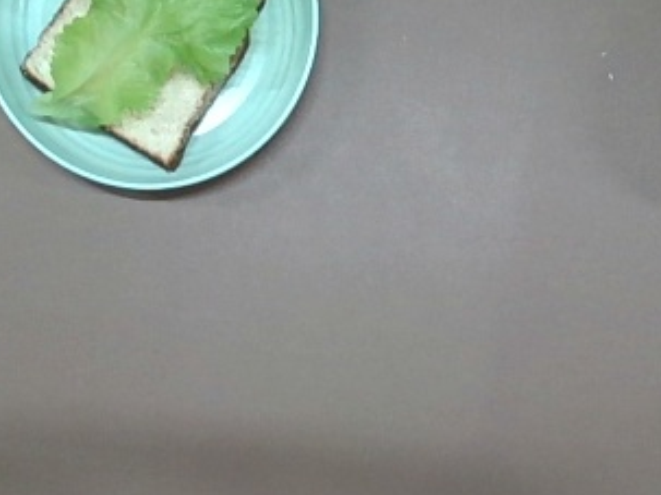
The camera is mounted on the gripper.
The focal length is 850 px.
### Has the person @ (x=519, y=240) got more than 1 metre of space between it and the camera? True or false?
The camera can't see the person from here.

### the plate @ (x=11, y=11) further than 1 metre from cam
True or false?
False

